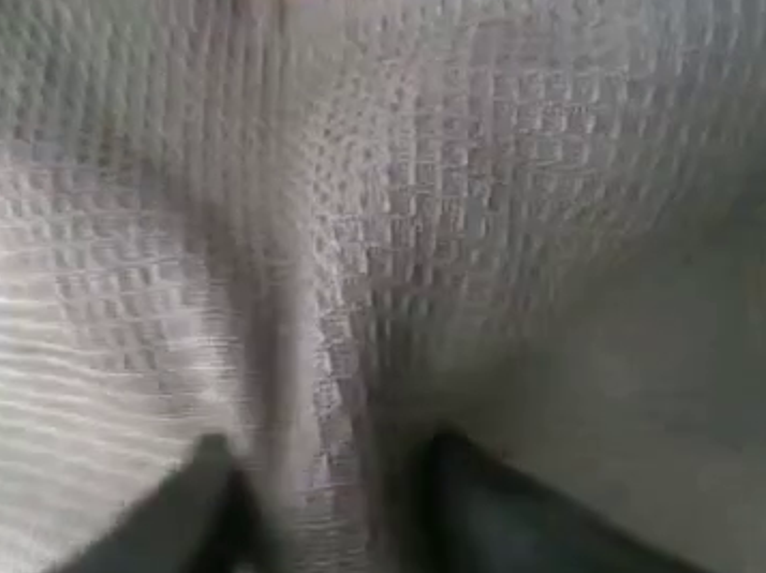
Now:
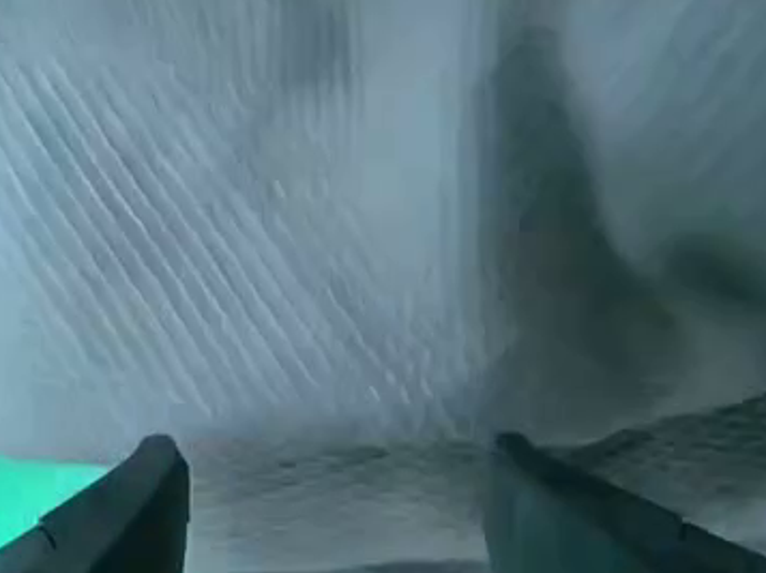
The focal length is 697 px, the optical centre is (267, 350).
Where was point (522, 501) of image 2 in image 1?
on the gripper
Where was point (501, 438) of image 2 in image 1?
on the gripper
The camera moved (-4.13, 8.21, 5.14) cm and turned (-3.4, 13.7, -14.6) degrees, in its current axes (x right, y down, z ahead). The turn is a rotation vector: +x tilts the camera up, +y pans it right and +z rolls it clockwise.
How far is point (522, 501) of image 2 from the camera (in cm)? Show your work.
Match in image 1: it moves with the camera, so can't triangulate
Depth by eye ≈ 8.9 cm
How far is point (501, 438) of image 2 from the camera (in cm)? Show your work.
Match in image 1: it moves with the camera, so can't triangulate
Depth by eye ≈ 10.0 cm
